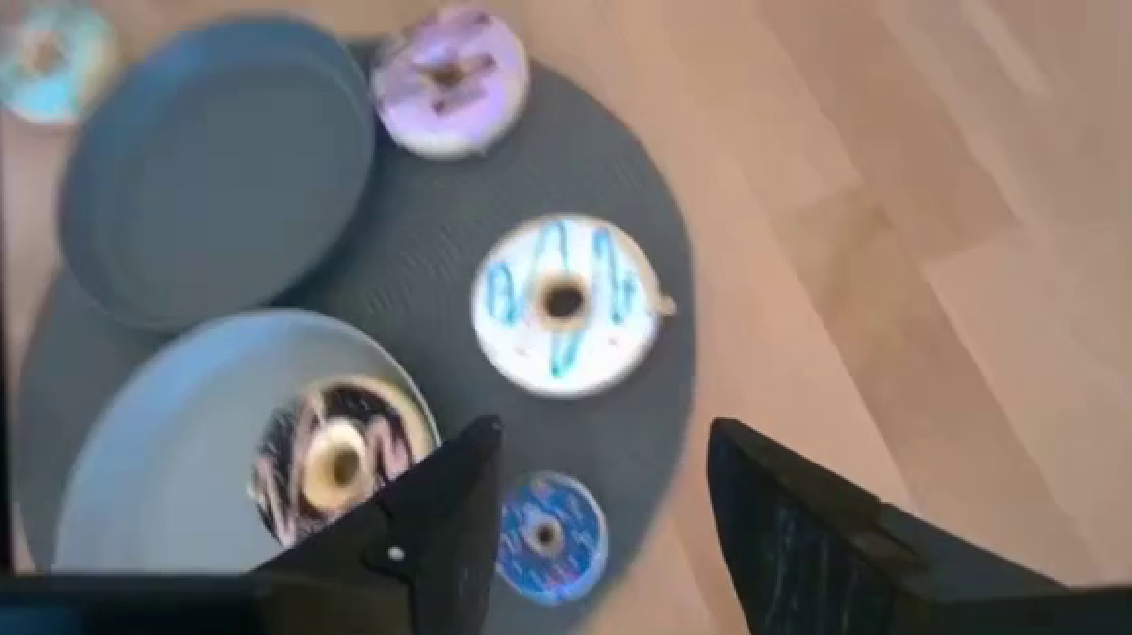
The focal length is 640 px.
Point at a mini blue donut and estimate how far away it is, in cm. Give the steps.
Position in the image: (556, 539)
Opposite edges: (548, 605), (559, 474)
Size in the image = sqrt((559 - 548)^2 + (605 - 474)^2) = 131 px
True size: about 5.2 cm
Depth = focal length * true size / size in the image = 640 * 5.2 / 131 = 25.4 cm
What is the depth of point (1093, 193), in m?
0.272
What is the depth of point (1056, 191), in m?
0.275
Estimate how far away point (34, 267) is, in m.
0.382
